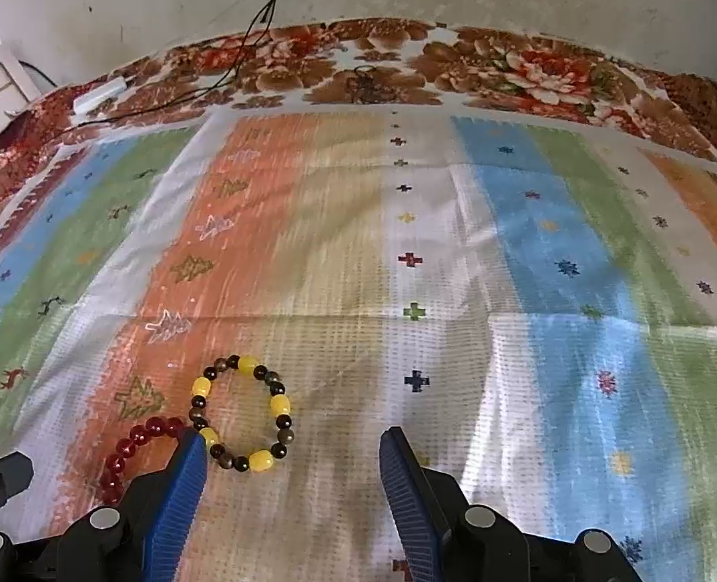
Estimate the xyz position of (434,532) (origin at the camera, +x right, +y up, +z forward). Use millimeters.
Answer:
(17, -47, 71)

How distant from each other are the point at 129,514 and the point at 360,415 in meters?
0.182

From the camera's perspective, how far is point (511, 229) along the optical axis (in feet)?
1.201

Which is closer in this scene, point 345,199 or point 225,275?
point 225,275

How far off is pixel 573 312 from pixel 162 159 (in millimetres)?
528

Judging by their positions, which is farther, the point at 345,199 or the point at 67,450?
the point at 345,199

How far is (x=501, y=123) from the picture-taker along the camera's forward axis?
1.837 ft

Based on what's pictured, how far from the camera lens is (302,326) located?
292mm

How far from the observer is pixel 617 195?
0.432 m

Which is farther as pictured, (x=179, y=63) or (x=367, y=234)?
(x=179, y=63)

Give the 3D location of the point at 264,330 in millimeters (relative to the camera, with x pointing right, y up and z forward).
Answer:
(-68, -28, 290)

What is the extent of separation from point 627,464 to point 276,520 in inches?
8.76

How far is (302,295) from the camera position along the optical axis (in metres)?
0.313

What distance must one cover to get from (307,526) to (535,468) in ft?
0.447

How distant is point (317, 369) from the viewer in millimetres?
265

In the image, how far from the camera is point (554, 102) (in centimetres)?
63.5

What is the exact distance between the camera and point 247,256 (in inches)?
13.84
